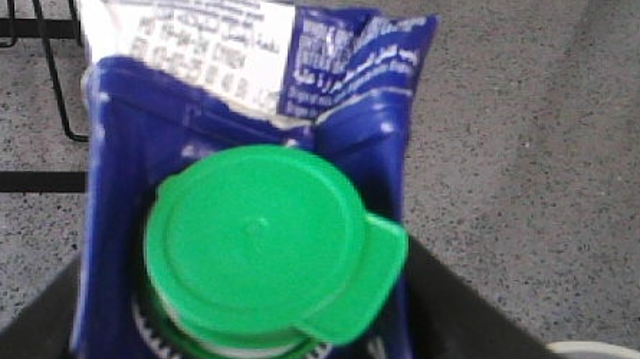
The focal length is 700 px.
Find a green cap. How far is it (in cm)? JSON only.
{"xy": [269, 259], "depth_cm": 8.5}
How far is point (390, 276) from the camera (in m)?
0.09
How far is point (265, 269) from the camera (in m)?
0.08
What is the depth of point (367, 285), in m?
0.09
